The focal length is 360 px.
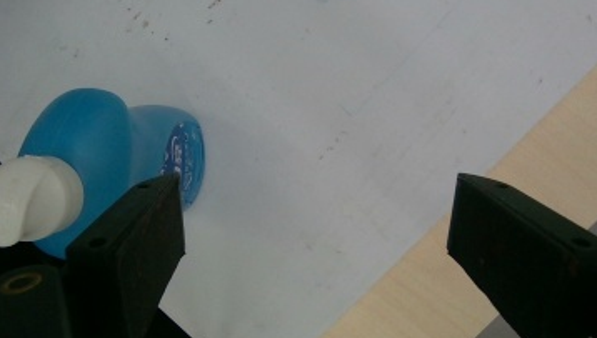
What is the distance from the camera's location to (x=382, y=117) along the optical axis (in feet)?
1.068

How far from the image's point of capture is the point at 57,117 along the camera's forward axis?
0.523 ft

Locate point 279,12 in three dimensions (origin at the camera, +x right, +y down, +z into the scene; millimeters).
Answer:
(-17, -137, 316)

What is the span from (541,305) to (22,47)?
40.4 centimetres

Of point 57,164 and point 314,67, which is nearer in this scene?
point 57,164

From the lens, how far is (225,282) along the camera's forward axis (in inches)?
13.11

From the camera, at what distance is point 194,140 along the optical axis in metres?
0.290

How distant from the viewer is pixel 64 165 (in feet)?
0.477

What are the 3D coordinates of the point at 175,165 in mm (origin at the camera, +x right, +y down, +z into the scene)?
(-84, -2, 245)

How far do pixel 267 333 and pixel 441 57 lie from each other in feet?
0.973

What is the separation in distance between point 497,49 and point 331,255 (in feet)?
0.770

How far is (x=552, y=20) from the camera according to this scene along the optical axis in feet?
1.063

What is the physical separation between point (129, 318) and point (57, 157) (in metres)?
0.115

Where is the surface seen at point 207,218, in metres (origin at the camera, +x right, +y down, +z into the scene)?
(-0.083, 0.046, 0.328)

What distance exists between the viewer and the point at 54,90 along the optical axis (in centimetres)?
31.6

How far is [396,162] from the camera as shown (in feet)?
1.078

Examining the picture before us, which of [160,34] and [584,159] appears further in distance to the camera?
[584,159]

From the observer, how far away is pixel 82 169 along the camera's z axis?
0.154m

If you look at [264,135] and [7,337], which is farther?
[264,135]

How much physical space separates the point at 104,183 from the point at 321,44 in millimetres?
223

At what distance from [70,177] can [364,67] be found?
0.251 meters

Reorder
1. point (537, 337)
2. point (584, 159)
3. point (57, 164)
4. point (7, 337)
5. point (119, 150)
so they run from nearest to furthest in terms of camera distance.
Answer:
1. point (7, 337)
2. point (537, 337)
3. point (57, 164)
4. point (119, 150)
5. point (584, 159)

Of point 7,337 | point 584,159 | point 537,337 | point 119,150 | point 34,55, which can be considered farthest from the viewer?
point 584,159
